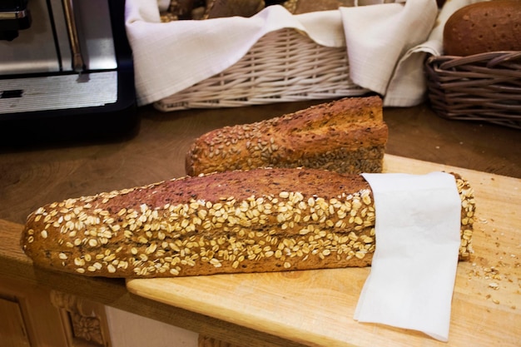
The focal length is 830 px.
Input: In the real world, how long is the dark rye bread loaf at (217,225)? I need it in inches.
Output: 16
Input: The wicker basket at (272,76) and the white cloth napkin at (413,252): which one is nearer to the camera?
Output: white cloth napkin
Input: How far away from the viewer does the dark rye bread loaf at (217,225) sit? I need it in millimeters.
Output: 753
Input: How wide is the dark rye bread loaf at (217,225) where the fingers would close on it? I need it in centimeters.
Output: 9
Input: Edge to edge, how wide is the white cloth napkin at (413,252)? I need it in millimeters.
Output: 74
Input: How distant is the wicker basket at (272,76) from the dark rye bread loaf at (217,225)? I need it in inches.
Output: 15
